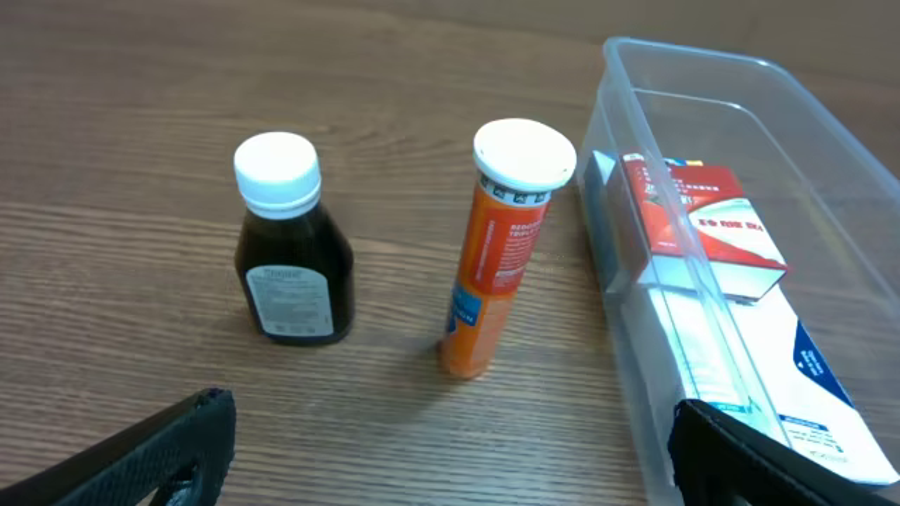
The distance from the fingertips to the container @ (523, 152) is 3.4 in.
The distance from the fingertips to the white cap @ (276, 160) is 4.6 in.
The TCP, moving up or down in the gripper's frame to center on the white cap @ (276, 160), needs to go 1.2 in up.
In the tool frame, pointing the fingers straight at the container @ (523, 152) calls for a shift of 0.9 in right and 1.5 in up.
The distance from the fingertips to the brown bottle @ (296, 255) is 4.6 in.
